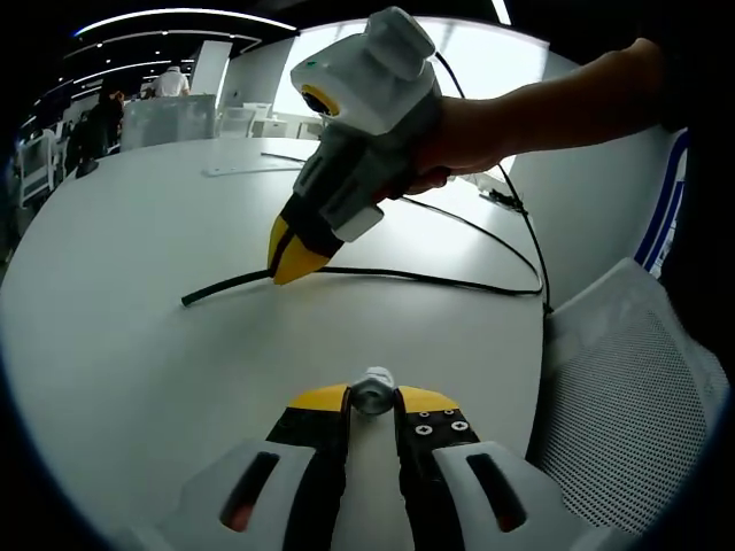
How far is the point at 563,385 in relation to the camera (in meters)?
0.184

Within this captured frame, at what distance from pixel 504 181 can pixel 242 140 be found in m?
2.284

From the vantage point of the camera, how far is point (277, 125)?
2.937m

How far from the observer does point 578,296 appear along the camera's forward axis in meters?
0.272

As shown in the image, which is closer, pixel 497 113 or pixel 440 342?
pixel 497 113

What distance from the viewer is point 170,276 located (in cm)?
15.4

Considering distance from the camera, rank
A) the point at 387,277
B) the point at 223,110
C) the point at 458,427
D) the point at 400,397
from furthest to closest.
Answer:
the point at 223,110 > the point at 387,277 > the point at 400,397 > the point at 458,427

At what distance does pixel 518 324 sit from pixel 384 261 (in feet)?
0.596

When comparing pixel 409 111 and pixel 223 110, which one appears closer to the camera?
pixel 409 111

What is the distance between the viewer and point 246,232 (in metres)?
0.240

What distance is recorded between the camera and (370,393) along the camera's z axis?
0.111 metres

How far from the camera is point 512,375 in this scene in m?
0.181

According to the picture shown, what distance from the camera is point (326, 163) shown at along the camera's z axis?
0.529 feet

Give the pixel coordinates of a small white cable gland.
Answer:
(371, 389)

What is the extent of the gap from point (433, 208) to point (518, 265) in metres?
0.236

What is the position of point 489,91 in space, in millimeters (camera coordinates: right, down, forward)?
(1234, -1959, 1755)

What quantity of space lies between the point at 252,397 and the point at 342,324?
0.087 m

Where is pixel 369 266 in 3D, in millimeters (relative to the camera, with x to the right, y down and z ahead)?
(-3, -12, 257)
